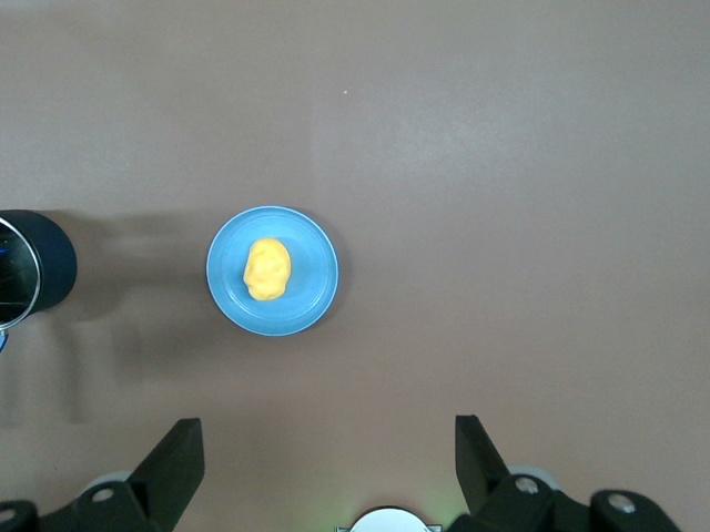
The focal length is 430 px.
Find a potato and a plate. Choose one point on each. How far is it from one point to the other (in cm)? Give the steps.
Potato: pixel (266, 269), depth: about 60.6 cm
Plate: pixel (312, 300), depth: about 66.4 cm
Gap across the image: about 7.5 cm
Depth gap = 66.4 - 60.6 = 5.8 cm
Distance = sqrt(gap across the image^2 + depth gap^2) = sqrt(7.5^2 + 5.8^2) = 9.5 cm
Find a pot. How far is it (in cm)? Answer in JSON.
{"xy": [34, 272], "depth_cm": 63.0}
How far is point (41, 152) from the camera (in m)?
0.65
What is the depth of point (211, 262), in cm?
65.3
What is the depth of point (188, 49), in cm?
61.6
